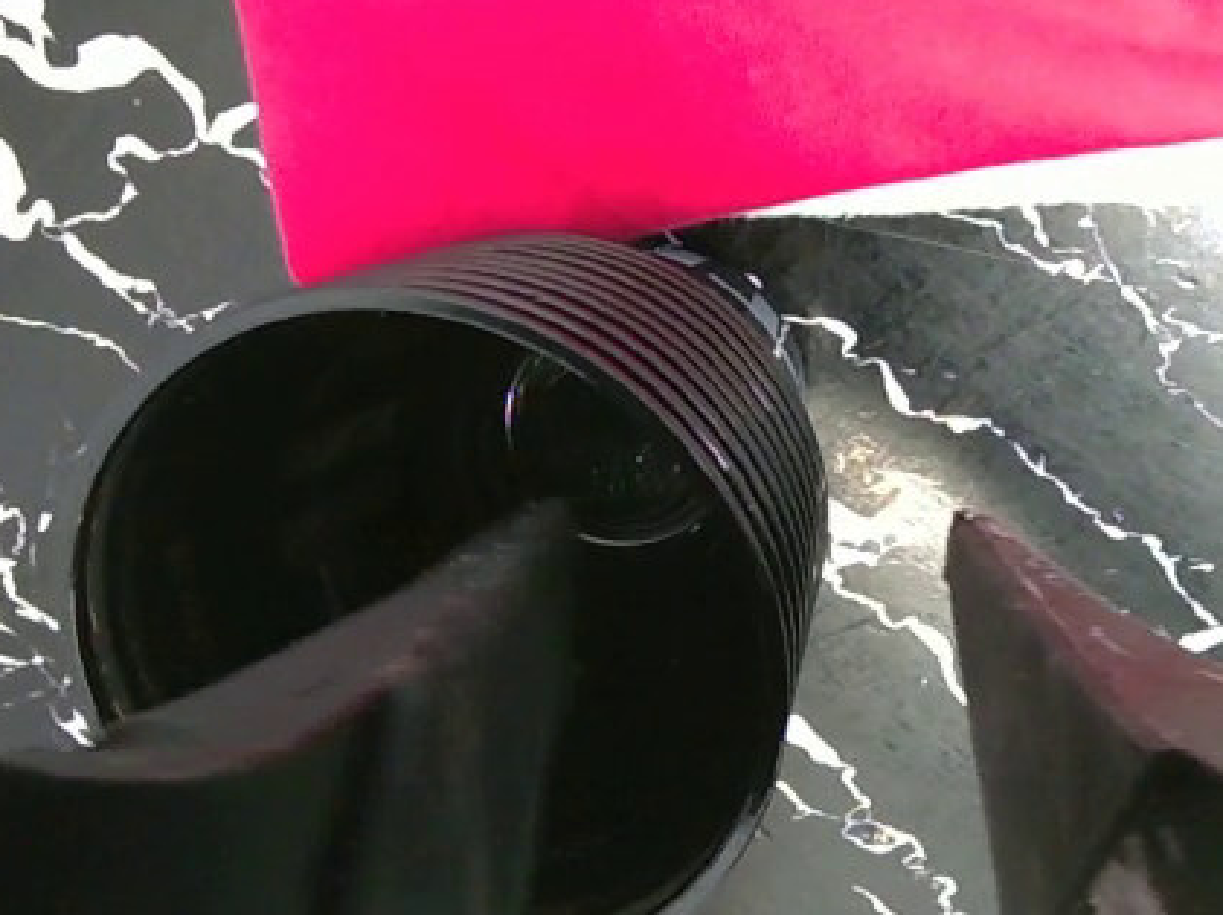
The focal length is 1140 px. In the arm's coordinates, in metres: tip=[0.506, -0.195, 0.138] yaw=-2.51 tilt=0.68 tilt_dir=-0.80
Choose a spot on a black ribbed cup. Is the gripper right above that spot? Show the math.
Black ribbed cup: pixel (358, 422)
Going straight down, the gripper lands at: (828, 373)
Offset right in the picture ≈ -0.073 m
Offset up in the picture ≈ 0.005 m (measured parallel to the ground, though from here the point appears below the landing spot)
Picture right, in the arm's axes = (cos(yaw), sin(yaw)) = (cos(-2.51), sin(-2.51)) = (-0.807, -0.590)
Picture up, in the arm's axes = (-sin(yaw), cos(yaw)) = (0.590, -0.807)
Move = offset right × picture right + offset up × picture up = -0.073 × (-0.807, -0.590) + 0.005 × (0.590, -0.807) = (0.062, 0.039) m
New position = tip + move = (0.506, -0.195) + (0.062, 0.039) = (0.568, -0.156) m
Length of the move = √(0.062² + 0.039²) = 0.073 m
Lined up (within 0.02 m)? 0.073 ≥ 0.02, so no
